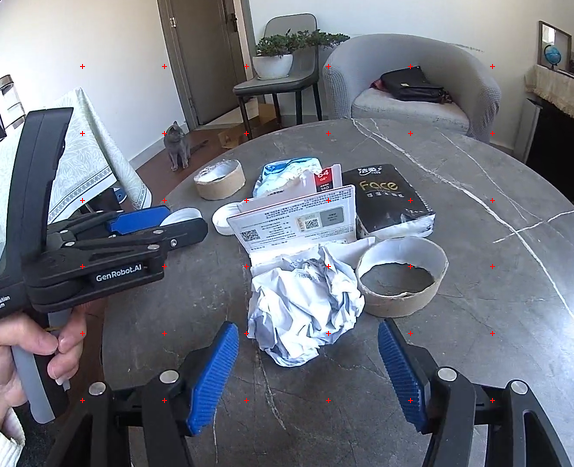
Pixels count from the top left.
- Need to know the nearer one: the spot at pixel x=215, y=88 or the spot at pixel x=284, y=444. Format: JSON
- {"value": "spot at pixel x=284, y=444"}
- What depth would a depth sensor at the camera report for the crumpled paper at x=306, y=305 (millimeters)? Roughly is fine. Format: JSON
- {"value_mm": 113}
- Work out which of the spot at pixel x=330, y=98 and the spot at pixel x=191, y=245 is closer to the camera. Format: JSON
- {"value": "spot at pixel x=191, y=245"}
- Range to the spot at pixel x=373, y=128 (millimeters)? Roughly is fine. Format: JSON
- {"value_mm": 332}
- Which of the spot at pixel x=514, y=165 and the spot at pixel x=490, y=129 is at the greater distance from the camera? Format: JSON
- {"value": "spot at pixel x=490, y=129"}
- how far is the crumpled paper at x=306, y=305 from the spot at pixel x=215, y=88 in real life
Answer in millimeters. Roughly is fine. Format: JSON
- {"value_mm": 2696}
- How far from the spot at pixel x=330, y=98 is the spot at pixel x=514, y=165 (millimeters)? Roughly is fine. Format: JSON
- {"value_mm": 844}
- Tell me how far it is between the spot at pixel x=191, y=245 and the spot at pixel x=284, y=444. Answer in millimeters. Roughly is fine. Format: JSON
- {"value_mm": 159}
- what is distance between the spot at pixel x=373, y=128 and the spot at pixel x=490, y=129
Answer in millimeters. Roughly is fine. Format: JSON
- {"value_mm": 788}
